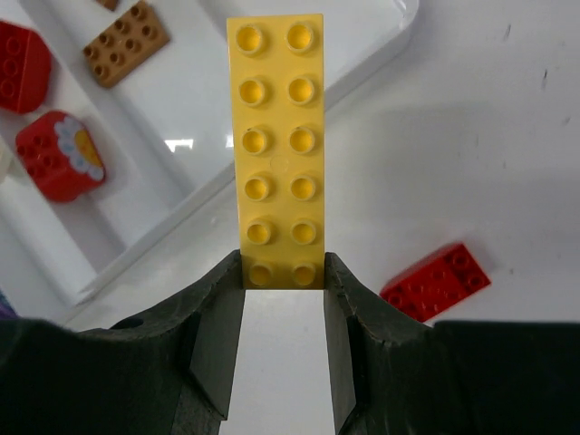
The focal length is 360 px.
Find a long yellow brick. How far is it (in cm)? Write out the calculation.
Position in the image: (276, 136)
Endpoints: (234, 153), (324, 151)
Span in the image = √((324 − 234)² + (153 − 151)²) = 90 px
Real span ≈ 3.0 cm
Depth = focal length × real span ÷ span in the image = 360 × 3.0 ÷ 90 = 12.0 cm
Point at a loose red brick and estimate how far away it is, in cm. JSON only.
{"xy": [435, 281], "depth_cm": 22.6}
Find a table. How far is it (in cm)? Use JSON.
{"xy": [507, 136], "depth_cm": 22.3}
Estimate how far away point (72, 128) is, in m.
0.267
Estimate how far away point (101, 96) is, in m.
0.267
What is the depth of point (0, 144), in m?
0.281
